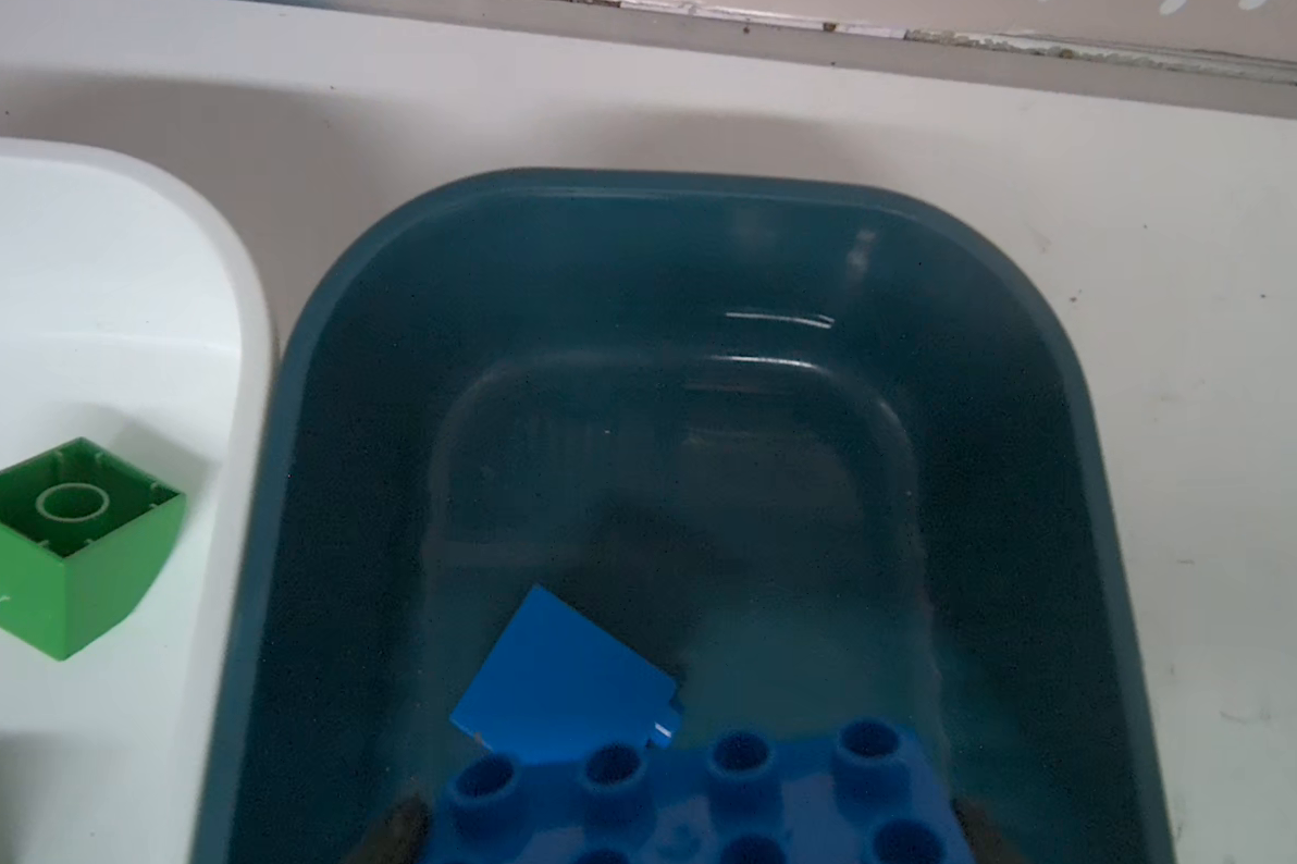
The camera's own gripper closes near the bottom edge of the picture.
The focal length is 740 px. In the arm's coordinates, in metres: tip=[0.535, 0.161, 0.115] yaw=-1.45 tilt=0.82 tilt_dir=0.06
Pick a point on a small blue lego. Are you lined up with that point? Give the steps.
Small blue lego: pixel (559, 679)
Spot straight below the gripper: (677, 834)
Offset right in the picture ~ -0.022 m
Offset up in the picture ~ 0.019 m
Picture right, in the arm's axes = (cos(yaw), sin(yaw)) = (cos(-1.45), sin(-1.45)) = (0.121, -0.993)
Picture up, in the arm's axes = (-sin(yaw), cos(yaw)) = (0.993, 0.121)
Move = offset right * picture right + offset up * picture up = -0.022 * (0.121, -0.993) + 0.019 * (0.993, 0.121) = (0.016, 0.024) m
Goal = tip + move = (0.535, 0.161) + (0.016, 0.024) = (0.551, 0.185) m
Length of the move = sqrt(0.016**2 + 0.024**2) = 0.029 m
Lined up (within 0.02 m)? 0.029 >= 0.02, so no
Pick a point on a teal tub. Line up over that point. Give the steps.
Teal tub: pixel (663, 284)
Spot straight below the gripper: (677, 834)
Offset right in the picture ~ 0.000 m
Offset up in the picture ~ 0.108 m
Picture right, in the arm's axes = (cos(yaw), sin(yaw)) = (cos(-1.45), sin(-1.45)) = (0.121, -0.993)
Picture up, in the arm's axes = (-sin(yaw), cos(yaw)) = (0.993, 0.121)
Move = offset right * picture right + offset up * picture up = 0.000 * (0.121, -0.993) + 0.108 * (0.993, 0.121) = (0.107, 0.013) m
Goal = tip + move = (0.535, 0.161) + (0.107, 0.013) = (0.642, 0.174) m
Length of the move = sqrt(0.107**2 + 0.013**2) = 0.108 m
Lined up already (within 0.02 m)? 0.108 >= 0.02, so no
